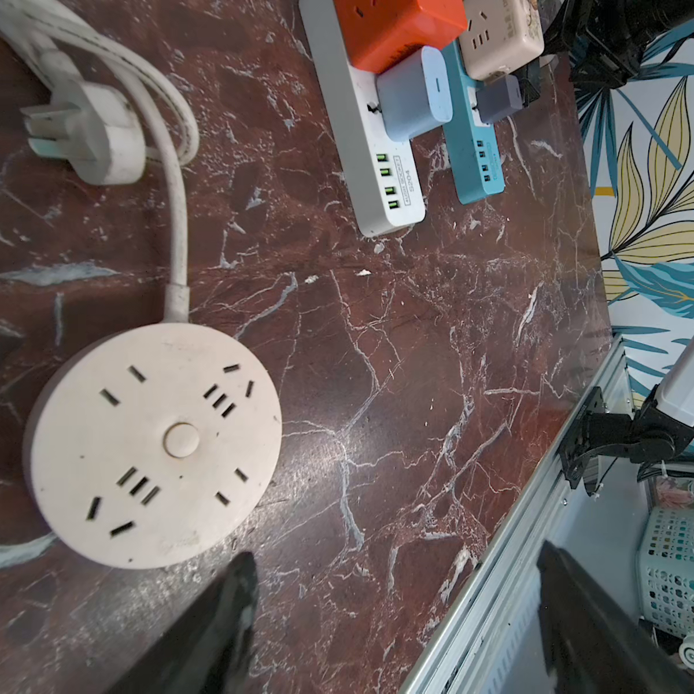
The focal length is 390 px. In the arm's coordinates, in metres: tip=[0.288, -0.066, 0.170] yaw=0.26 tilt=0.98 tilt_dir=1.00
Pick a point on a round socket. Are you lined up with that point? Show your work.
Round socket: pixel (152, 444)
Where the gripper would land if lowered straight down: (199, 488)
Error right in the image: about -0.021 m
Error up in the image: about 0.020 m
Image right, in the arm's axes = (cos(yaw), sin(yaw)) = (cos(0.26), sin(0.26)) = (0.966, 0.257)
Image up, in the arm's axes = (-sin(yaw), cos(yaw)) = (-0.257, 0.966)
Move = error right * image right + error up * image up = -0.021 * (0.966, 0.257) + 0.020 * (-0.257, 0.966) = (-0.025, 0.014) m
Target = tip + move = (0.288, -0.066) + (-0.025, 0.014) = (0.263, -0.052) m
Length of the move = sqrt((-0.025)^2 + 0.014^2) = 0.029 m
Lined up (within 0.02 m)? 0.029 >= 0.02, so no
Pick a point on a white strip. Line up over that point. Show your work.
White strip: pixel (386, 180)
Where the gripper would land if lowered straight down: (199, 488)
Error right in the image: about 0.117 m
Error up in the image: about 0.184 m
Image right, in the arm's axes = (cos(yaw), sin(yaw)) = (cos(0.26), sin(0.26)) = (0.966, 0.257)
Image up, in the arm's axes = (-sin(yaw), cos(yaw)) = (-0.257, 0.966)
Move = error right * image right + error up * image up = 0.117 * (0.966, 0.257) + 0.184 * (-0.257, 0.966) = (0.066, 0.208) m
Target = tip + move = (0.288, -0.066) + (0.066, 0.208) = (0.354, 0.142) m
Length of the move = sqrt(0.066^2 + 0.208^2) = 0.218 m
Lined up before the move (within 0.02 m)? 0.218 >= 0.02, so no
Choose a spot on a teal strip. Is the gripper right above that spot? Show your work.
Teal strip: pixel (476, 157)
Where the gripper would land if lowered straight down: (199, 488)
Error right in the image: about 0.242 m
Error up in the image: about 0.257 m
Image right, in the arm's axes = (cos(yaw), sin(yaw)) = (cos(0.26), sin(0.26)) = (0.966, 0.257)
Image up, in the arm's axes = (-sin(yaw), cos(yaw)) = (-0.257, 0.966)
Move = error right * image right + error up * image up = 0.242 * (0.966, 0.257) + 0.257 * (-0.257, 0.966) = (0.168, 0.310) m
Target = tip + move = (0.288, -0.066) + (0.168, 0.310) = (0.456, 0.244) m
Length of the move = sqrt(0.168^2 + 0.310^2) = 0.353 m
Lined up (within 0.02 m)? 0.353 >= 0.02, so no
